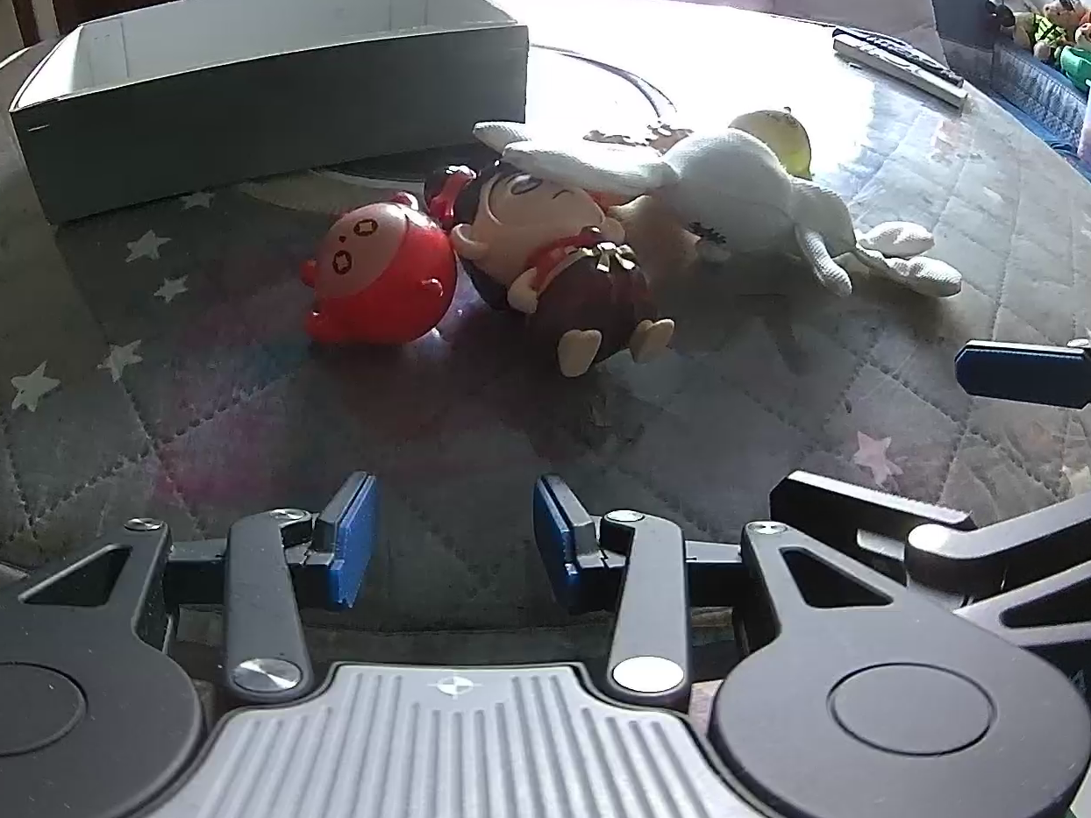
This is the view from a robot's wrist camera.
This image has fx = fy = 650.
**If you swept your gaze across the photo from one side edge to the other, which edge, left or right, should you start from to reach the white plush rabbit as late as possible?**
left

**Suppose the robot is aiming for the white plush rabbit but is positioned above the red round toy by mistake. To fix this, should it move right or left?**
right

